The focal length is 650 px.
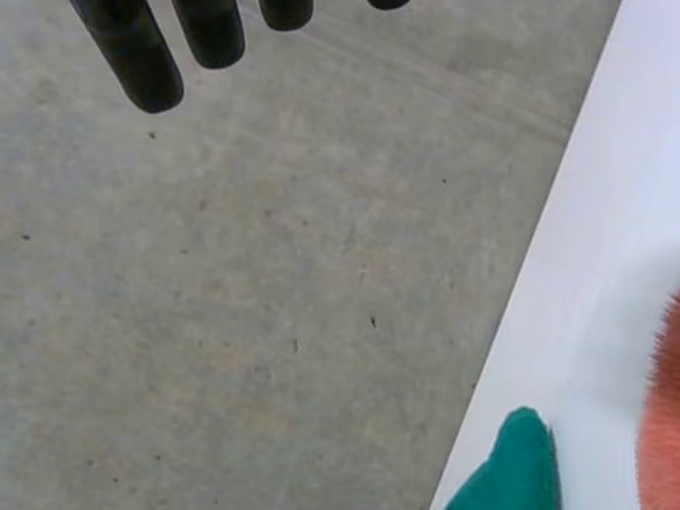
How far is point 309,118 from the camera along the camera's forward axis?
53.2cm

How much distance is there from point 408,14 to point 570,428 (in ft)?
1.196

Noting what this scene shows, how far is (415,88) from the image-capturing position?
21.10 inches

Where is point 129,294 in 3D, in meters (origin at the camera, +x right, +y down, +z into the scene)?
(-0.163, 0.031, 0.524)

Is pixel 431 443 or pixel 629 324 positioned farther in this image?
pixel 431 443

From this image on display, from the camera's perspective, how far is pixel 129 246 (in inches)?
20.64

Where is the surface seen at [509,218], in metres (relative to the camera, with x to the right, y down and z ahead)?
(0.143, -0.031, 0.538)

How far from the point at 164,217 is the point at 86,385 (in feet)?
0.469

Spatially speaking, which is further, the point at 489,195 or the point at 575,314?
the point at 489,195

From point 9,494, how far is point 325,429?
24.4 centimetres

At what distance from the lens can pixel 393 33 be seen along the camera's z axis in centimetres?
53.6

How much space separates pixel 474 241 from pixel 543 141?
0.106 meters

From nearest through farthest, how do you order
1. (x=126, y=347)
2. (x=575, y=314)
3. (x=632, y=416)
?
(x=632, y=416)
(x=575, y=314)
(x=126, y=347)

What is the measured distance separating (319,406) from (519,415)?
0.216m

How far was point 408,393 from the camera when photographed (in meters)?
0.532

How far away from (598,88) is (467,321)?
0.722 ft

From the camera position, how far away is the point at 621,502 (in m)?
0.255

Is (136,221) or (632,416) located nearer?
(632,416)

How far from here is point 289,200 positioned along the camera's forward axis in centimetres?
53.0

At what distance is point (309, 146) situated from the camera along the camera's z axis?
53.2cm

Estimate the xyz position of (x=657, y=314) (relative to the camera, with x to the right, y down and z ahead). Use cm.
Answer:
(14.6, 2.7, 28.5)

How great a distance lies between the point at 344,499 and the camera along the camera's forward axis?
20.82 inches

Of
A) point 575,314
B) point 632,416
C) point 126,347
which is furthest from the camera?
point 126,347
